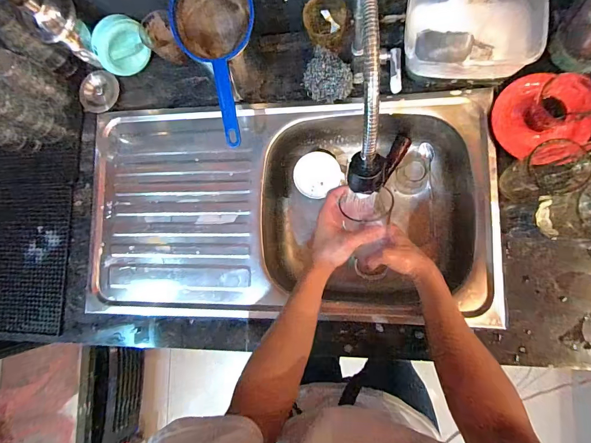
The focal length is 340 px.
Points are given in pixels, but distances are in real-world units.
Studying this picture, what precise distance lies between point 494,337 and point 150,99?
0.78 m

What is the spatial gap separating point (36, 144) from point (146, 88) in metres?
0.26

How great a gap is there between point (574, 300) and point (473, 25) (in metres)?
0.48

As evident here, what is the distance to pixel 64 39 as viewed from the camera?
0.59 meters

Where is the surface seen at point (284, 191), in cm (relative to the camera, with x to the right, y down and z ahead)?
(-2.4, -6.5, 74.0)

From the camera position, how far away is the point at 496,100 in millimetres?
576

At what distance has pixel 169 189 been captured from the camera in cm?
66.1

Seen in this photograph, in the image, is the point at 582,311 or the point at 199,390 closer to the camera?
the point at 582,311

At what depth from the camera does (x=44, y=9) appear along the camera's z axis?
541 millimetres

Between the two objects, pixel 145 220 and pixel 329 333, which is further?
pixel 145 220

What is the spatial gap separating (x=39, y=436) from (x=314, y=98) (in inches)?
55.71

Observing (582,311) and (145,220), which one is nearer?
(582,311)

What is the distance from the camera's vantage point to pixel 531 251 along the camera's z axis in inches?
21.74

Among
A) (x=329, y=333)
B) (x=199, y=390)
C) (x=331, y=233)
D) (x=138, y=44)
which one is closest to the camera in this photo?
(x=331, y=233)

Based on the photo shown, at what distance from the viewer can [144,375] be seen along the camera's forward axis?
1485mm

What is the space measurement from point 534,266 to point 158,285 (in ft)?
2.13

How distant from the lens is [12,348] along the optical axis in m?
1.01

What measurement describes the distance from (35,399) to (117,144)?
38.38 inches

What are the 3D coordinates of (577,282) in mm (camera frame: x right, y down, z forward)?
(450, 98, 542)

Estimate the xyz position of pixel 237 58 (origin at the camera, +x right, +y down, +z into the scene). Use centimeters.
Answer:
(-10.1, -28.0, 58.3)

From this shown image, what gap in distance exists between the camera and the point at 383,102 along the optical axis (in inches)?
23.77

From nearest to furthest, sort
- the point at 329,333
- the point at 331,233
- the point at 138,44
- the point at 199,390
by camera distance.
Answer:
the point at 331,233
the point at 329,333
the point at 138,44
the point at 199,390

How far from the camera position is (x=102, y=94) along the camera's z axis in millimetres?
702
